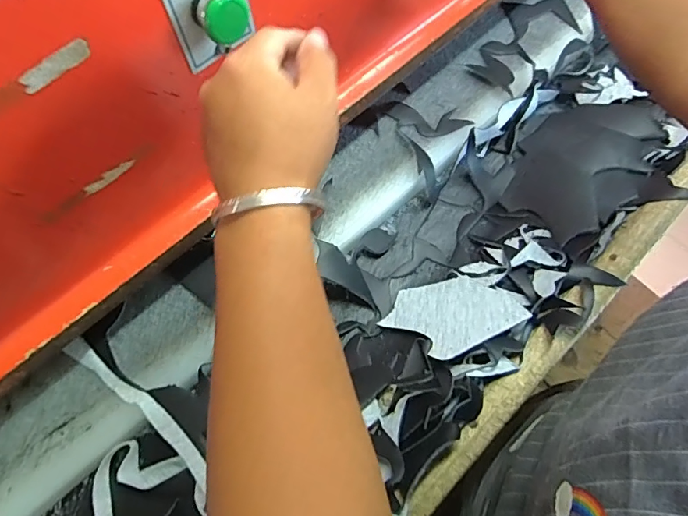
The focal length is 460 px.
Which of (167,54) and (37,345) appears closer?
(167,54)

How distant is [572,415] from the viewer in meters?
0.27

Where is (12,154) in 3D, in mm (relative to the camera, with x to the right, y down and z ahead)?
(-206, -64, 288)

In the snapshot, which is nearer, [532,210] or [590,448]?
[590,448]

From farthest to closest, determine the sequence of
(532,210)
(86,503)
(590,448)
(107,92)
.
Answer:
1. (532,210)
2. (86,503)
3. (107,92)
4. (590,448)

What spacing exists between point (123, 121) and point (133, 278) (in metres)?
0.15

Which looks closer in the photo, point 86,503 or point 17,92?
point 17,92

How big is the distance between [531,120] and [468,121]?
0.10 m

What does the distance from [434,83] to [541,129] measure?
14.9 cm

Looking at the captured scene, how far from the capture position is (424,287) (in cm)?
50.5

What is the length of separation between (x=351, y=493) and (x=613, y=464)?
11.2 centimetres

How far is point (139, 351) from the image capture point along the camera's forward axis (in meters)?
0.46

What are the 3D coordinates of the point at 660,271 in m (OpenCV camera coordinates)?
(0.963, 0.042, 1.411)

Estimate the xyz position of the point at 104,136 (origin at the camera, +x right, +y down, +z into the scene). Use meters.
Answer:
(-0.171, -0.086, 0.330)

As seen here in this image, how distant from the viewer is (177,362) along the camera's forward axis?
1.483 ft

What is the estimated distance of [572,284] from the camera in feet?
1.51

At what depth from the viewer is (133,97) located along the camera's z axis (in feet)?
1.07

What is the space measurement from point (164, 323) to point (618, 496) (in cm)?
40.7

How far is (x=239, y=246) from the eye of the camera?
0.768ft

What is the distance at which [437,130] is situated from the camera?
559mm

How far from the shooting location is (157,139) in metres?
0.37

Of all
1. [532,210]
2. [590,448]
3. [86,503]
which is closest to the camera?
[590,448]

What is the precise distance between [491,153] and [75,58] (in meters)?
0.46
